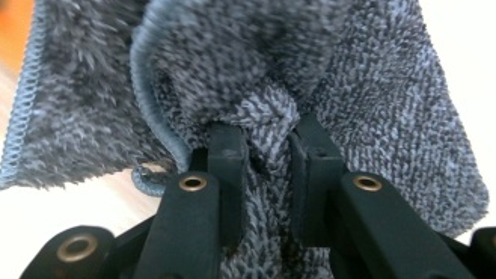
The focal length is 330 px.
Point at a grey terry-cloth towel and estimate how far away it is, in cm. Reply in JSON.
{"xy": [249, 27], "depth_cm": 8.4}
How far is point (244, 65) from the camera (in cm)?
8.8
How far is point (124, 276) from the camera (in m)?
0.061
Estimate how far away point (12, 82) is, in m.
0.172
